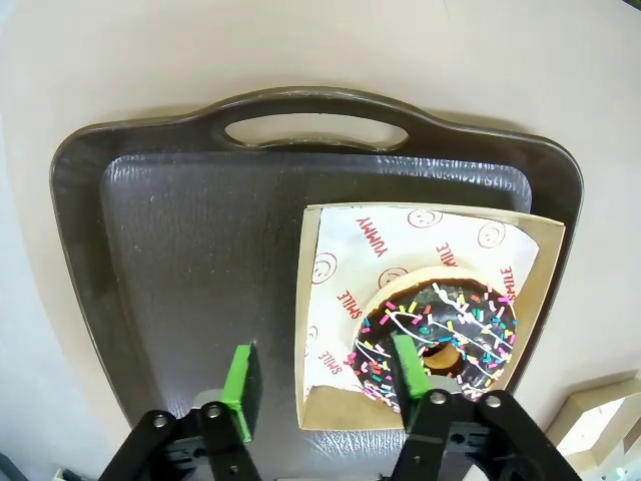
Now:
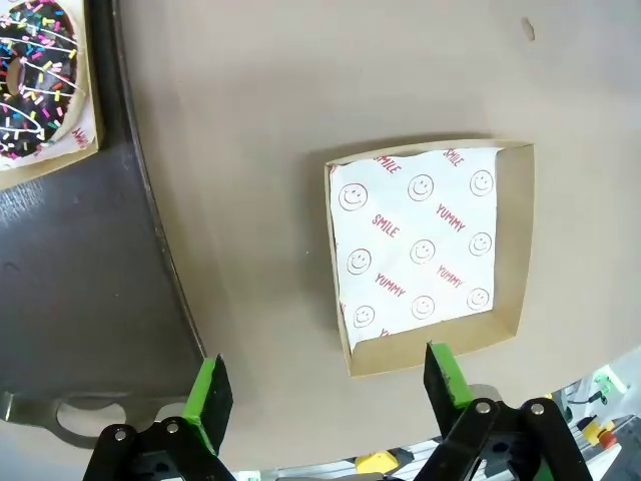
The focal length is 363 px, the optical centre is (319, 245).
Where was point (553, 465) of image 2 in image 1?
on the gripper
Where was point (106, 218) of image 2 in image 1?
hidden
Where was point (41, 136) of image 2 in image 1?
hidden
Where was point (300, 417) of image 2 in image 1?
out of view
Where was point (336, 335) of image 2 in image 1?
hidden
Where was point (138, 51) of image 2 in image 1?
hidden
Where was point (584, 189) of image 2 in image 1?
out of view
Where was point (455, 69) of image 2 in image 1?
out of view
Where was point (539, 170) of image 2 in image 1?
out of view
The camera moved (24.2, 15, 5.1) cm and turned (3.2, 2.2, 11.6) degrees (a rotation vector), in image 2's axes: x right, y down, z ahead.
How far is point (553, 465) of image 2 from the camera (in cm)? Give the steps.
In image 1: it moves with the camera, so can't triangulate
Depth ≈ 6.2 cm
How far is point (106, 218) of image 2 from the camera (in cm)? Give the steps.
In image 1: hidden, so can't triangulate
Depth ≈ 20.4 cm
